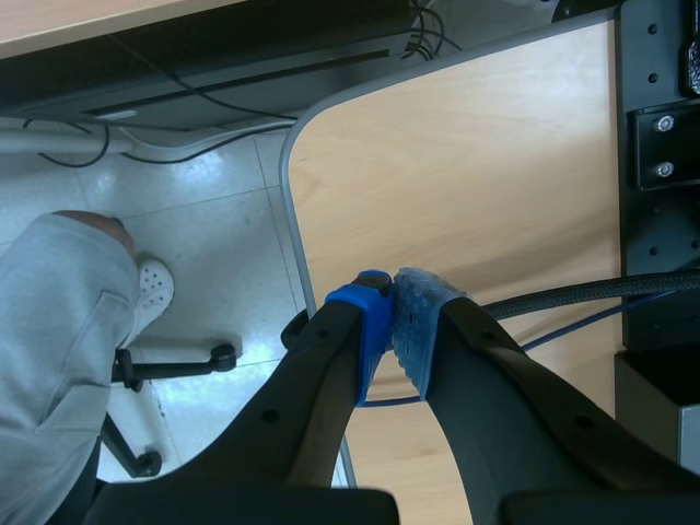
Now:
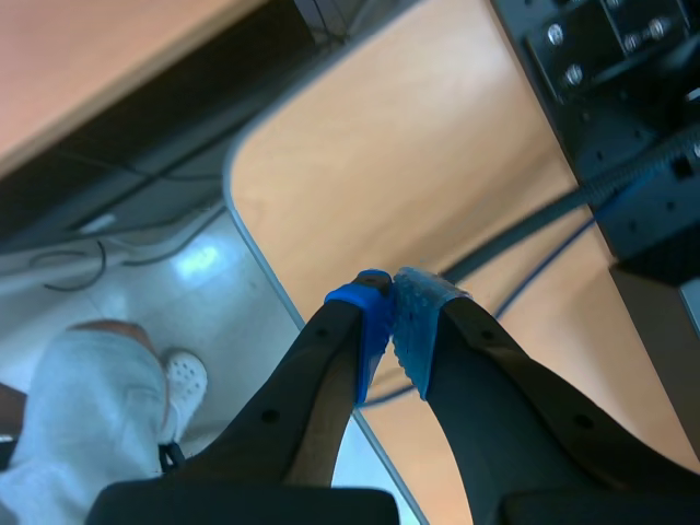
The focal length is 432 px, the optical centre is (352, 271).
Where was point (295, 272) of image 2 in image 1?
[325, 259]
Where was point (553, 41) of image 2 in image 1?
[661, 128]
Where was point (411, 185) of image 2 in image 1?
[468, 215]
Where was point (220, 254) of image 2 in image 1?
[225, 178]
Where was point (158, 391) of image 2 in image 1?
[129, 301]
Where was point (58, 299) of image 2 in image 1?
[44, 166]
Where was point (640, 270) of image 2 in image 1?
[646, 370]
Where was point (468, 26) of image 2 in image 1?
[583, 80]
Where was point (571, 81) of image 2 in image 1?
[660, 173]
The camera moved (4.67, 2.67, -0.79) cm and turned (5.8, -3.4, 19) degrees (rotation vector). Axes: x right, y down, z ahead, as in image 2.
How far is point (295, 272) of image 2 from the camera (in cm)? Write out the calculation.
Same point in image 1: (325, 259)
Lens distortion: small
Corrected for the turn = (325, 259) rotated by (-5.8, 3.4, -19) degrees = (355, 307)
Parallax in x = 355 - 295 = 60 px
Pixels from centre = 355 - 352 = 3 px
Depth = (focal length * move right - pixels from centre * move ahead) / parallax = (432 * 4.67 - 3 * (-0.79)) / 60 = (2017.44 - (-2.37)) / 60 = 2019.81 / 60 = 33.7 cm
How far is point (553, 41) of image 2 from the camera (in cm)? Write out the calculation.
Same point in image 1: (661, 128)
Lens distortion: small
Corrected for the turn = (661, 128) rotated by (-5.8, 3.4, -19) degrees = (630, 74)
Parallax in x = 630 - 553 = 77 px
Pixels from centre = 630 - 352 = 278 px
Depth = (focal length * move right - pixels from centre * move ahead) / parallax = (432 * 4.67 - 278 * (-0.79)) / 77 = (2017.44 - (-219.62)) / 77 = 2237.06 / 77 = 29.1 cm
